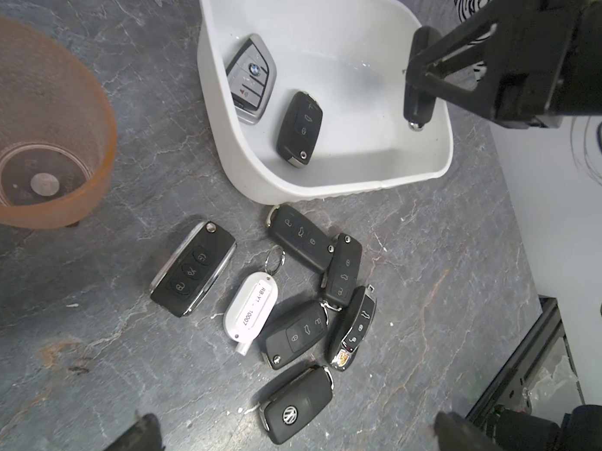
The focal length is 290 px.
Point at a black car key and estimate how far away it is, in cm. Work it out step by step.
Position in the image: (302, 398)
Edge pixels: (265, 428), (331, 376)
Size in the image = √((331 − 265)² + (428 − 376)²) = 84 px
Real size ≈ 6.7 cm
Distance from the camera = focal length × real size ÷ size in the image = 290 × 6.7 ÷ 84 = 23.1 cm
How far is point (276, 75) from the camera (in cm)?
25.8
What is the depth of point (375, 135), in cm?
33.4
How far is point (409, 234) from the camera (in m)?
0.352
